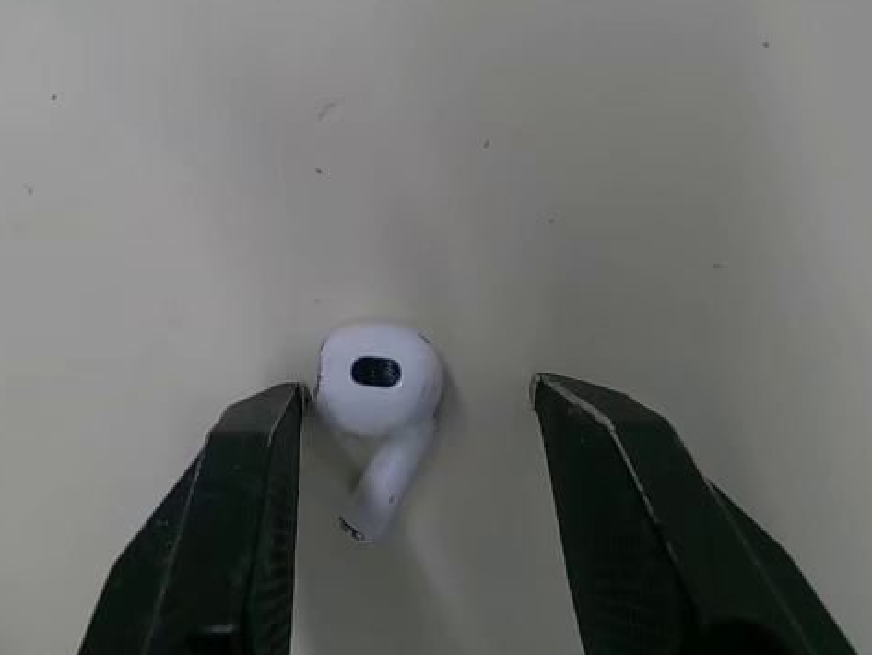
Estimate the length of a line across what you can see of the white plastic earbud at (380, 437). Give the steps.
True size ≈ 2.9 cm
Edges: (380, 323), (380, 534)
Size in pixels = 534 − 323 = 211 px
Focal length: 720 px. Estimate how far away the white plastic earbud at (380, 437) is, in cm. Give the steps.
Depth = focal length × true size / size in pixels = 720 × 2.9 / 211 = 9.9 cm
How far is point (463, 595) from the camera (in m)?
0.102
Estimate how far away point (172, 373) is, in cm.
10.1
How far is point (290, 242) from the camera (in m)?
0.099
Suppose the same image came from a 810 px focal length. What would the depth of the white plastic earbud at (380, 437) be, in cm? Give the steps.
Depth = focal length × true size / size in pixels = 810 × 2.9 / 211 = 11.1 cm
